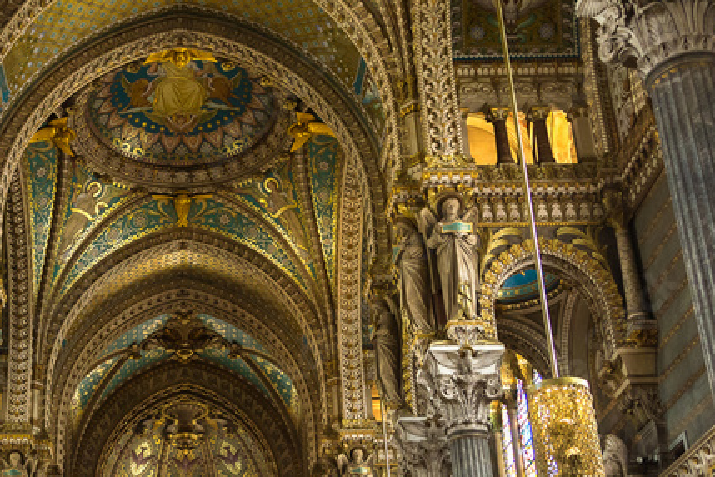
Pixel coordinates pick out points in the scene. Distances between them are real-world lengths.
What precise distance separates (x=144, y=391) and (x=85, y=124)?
37.8ft

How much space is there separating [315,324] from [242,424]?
9.48m

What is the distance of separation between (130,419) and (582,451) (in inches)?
957

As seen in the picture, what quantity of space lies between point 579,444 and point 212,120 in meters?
15.5

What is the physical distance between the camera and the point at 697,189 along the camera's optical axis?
27.2 feet

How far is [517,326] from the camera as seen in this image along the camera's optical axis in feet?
65.3

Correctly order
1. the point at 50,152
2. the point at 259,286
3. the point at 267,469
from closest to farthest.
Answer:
the point at 50,152 → the point at 259,286 → the point at 267,469

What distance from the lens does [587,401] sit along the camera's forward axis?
35.9 ft

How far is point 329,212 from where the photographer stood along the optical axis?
2450cm

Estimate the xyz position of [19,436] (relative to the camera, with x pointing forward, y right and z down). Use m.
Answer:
(22.50, -6.91, 4.02)

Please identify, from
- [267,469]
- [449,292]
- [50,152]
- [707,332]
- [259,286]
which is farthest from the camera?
[267,469]

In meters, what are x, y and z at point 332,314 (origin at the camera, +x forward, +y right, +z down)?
(24.39, -0.55, 1.61)

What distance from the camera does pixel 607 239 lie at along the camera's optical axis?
16.4 meters

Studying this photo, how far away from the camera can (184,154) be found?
25.0 meters

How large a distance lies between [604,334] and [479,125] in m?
6.04

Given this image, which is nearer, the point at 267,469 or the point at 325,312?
the point at 325,312

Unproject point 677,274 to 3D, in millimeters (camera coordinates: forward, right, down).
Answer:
(14958, 3910, 480)

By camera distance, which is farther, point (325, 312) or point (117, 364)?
point (117, 364)

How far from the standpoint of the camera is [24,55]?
60.3ft

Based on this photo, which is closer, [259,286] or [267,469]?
[259,286]

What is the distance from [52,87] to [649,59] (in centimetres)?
1248

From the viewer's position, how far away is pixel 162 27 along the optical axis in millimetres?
19941

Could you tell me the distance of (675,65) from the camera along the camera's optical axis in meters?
8.74
